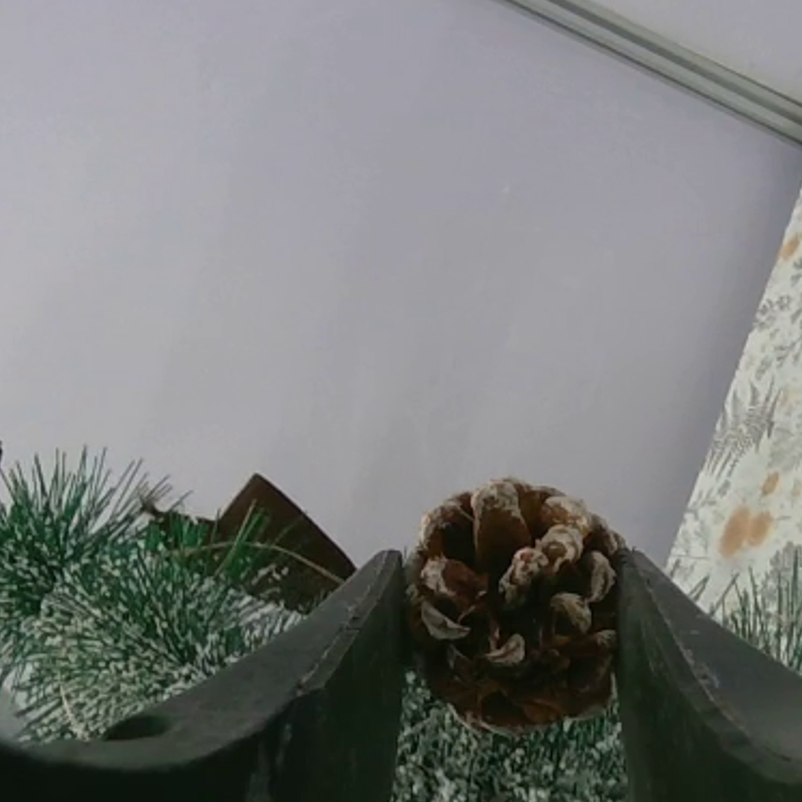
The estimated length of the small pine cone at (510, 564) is 4.0 centimetres.
